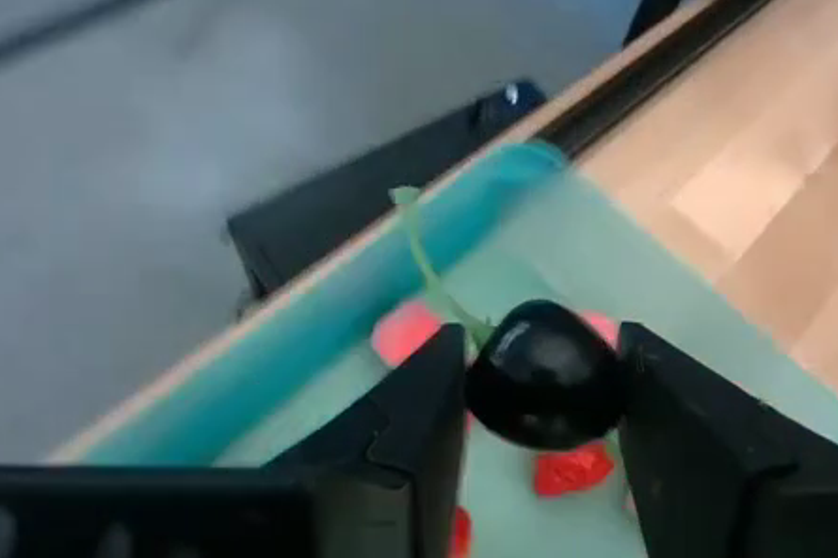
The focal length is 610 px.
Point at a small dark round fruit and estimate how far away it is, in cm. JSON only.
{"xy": [545, 374], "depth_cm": 9.8}
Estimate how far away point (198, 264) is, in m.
1.189
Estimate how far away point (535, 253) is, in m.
0.307
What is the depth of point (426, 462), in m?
0.066
